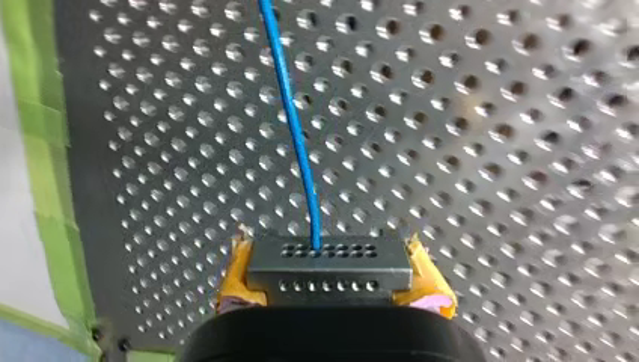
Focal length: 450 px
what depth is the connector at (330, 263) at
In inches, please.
I'd estimate 5 inches.
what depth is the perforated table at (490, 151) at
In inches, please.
I'd estimate 9 inches.
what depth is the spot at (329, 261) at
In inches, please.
I'd estimate 5 inches.
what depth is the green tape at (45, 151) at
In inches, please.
I'd estimate 13 inches.
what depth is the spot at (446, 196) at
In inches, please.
I'd estimate 9 inches.
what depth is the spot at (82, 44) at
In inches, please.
I'd estimate 11 inches.
